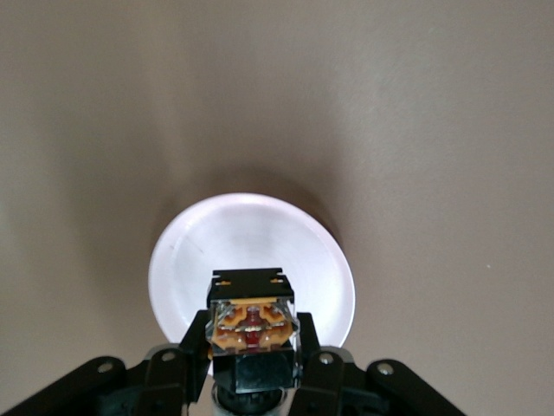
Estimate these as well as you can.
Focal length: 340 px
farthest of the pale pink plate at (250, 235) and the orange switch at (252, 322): pale pink plate
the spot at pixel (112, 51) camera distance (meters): 0.28
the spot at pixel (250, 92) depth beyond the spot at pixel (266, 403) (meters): 0.13
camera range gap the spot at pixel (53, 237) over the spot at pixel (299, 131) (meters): 0.06
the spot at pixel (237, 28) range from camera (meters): 0.26
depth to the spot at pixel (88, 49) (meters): 0.28
